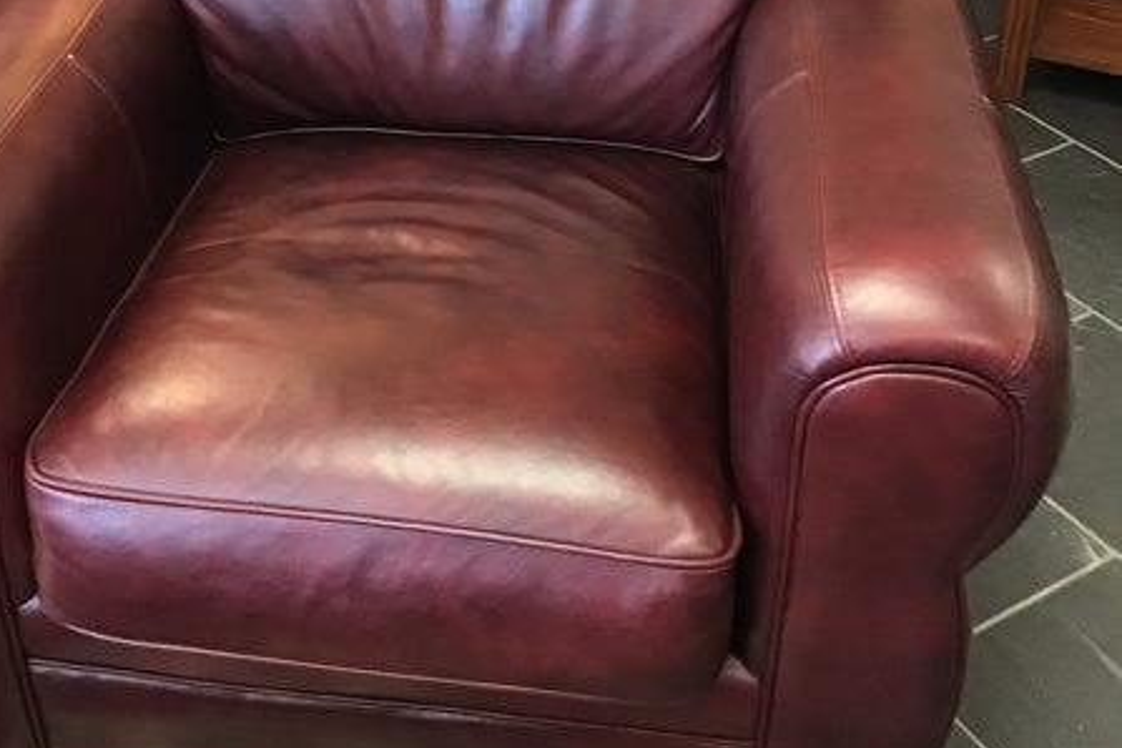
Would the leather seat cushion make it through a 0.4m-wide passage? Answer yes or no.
No.
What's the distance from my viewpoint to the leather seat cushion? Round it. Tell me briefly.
2.1m, roughly.
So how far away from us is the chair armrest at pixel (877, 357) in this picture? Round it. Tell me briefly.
The chair armrest at pixel (877, 357) sits about 2.0m away.
